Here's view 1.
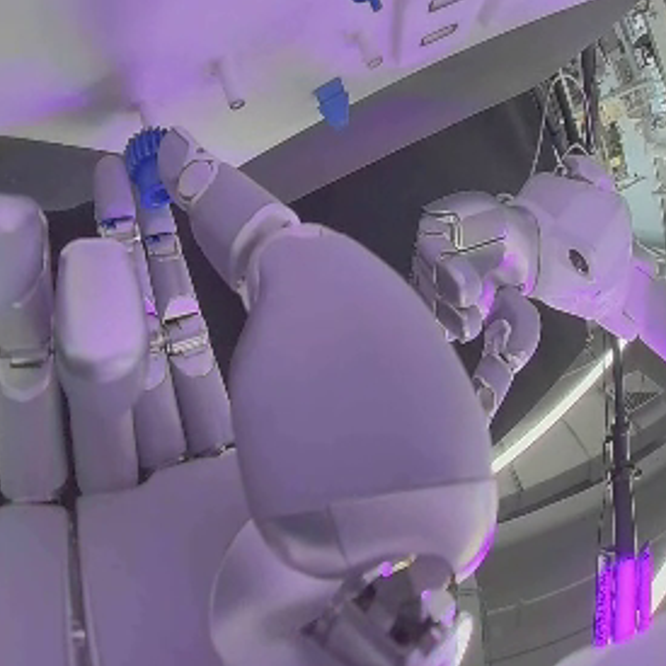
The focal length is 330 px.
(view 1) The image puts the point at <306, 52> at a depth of 14.4 cm.
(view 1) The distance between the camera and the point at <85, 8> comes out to 5.4 cm.
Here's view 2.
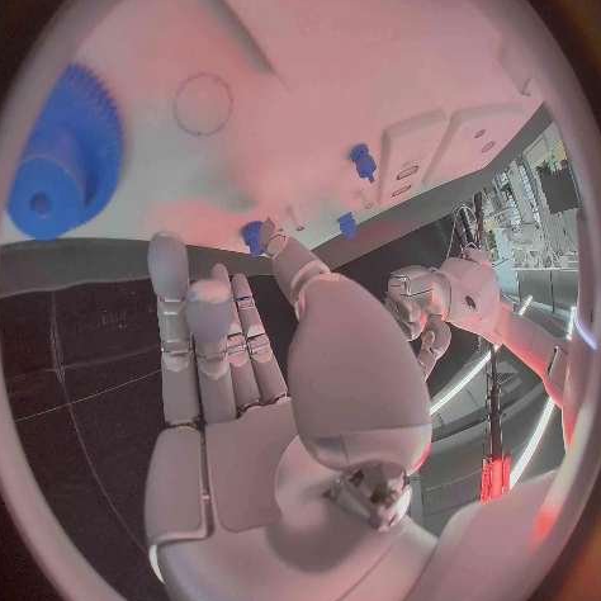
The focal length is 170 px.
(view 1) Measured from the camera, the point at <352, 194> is 67.4 cm away.
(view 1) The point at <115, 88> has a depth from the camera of 9.4 cm.
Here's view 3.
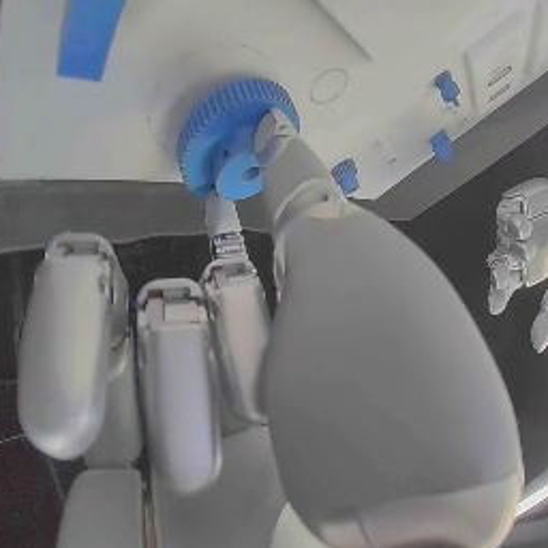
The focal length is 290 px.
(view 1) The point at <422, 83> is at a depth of 27.7 cm.
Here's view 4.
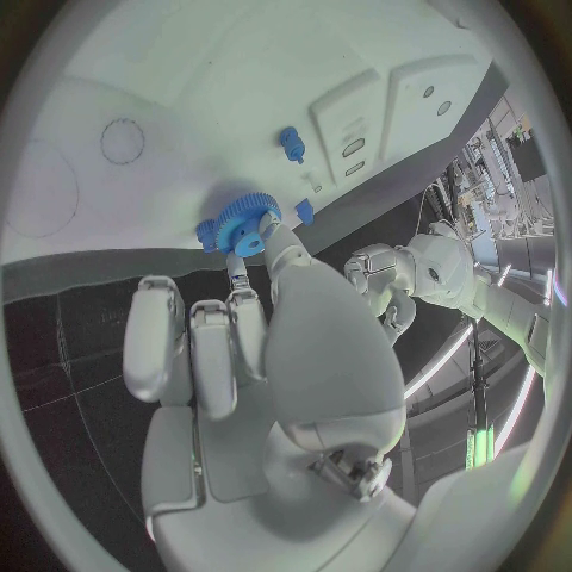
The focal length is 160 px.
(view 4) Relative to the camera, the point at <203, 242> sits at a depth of 14.2 cm.
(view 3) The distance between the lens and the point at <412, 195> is 47.3 cm.
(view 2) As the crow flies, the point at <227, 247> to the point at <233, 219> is 4.7 cm.
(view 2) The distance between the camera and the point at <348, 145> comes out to 9.5 cm.
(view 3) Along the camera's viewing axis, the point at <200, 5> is 7.9 cm out.
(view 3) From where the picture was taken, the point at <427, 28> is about 10.4 cm away.
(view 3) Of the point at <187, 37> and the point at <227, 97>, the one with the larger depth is the point at <227, 97>.
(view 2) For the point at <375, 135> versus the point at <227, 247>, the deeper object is the point at <227, 247>.
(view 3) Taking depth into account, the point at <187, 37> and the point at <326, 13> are 5.7 cm apart.
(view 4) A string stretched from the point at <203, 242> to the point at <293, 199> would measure 11.5 cm.
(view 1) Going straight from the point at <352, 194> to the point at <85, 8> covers 65.0 cm.
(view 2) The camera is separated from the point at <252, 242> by 14.3 cm.
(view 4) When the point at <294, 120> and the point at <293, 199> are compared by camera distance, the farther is the point at <293, 199>.
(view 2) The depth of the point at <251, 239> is 14.3 cm.
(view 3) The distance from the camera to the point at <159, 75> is 9.7 cm.
